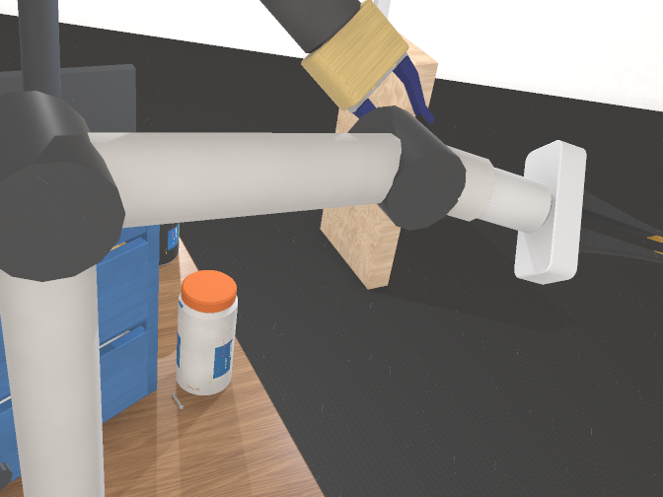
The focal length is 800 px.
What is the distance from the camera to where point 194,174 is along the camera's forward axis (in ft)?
1.51

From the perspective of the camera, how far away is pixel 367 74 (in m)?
0.77

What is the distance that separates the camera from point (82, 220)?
0.40 meters

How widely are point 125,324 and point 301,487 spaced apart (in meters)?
0.25

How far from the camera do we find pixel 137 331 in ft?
2.70

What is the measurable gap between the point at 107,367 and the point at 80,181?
454 millimetres

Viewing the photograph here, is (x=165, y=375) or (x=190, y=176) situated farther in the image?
(x=165, y=375)

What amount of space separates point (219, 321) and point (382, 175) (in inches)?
13.17

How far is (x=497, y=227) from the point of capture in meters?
2.88

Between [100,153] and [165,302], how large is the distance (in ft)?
2.08

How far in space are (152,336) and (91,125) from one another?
0.56m

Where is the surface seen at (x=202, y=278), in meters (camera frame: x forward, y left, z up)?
(0.863, 0.140, -0.033)

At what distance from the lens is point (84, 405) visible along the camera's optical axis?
0.49 m

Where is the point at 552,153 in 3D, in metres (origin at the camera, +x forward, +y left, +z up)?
(0.687, -0.191, 0.082)

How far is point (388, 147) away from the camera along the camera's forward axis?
59.3cm

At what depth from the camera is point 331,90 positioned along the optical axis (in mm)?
768

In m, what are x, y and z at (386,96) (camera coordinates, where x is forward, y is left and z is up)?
(2.194, -0.151, 0.420)

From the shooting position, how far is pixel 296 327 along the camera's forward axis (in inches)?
90.06

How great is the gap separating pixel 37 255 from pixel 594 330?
229.5 centimetres
